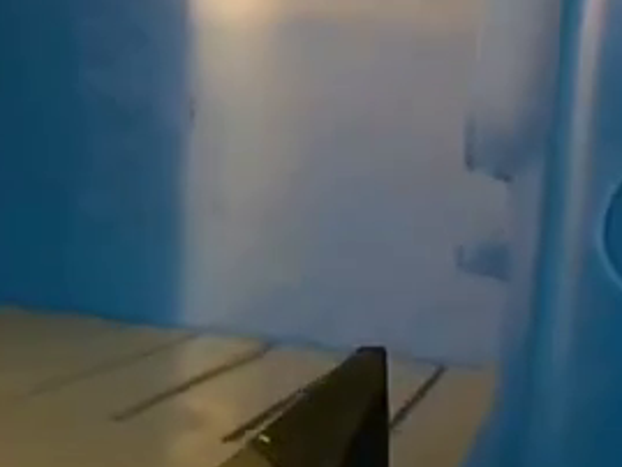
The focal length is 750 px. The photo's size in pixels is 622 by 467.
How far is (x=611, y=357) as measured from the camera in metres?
0.05

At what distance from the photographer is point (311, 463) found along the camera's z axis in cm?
6.9

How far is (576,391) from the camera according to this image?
0.172 ft

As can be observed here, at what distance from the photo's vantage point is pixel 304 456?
2.77 inches
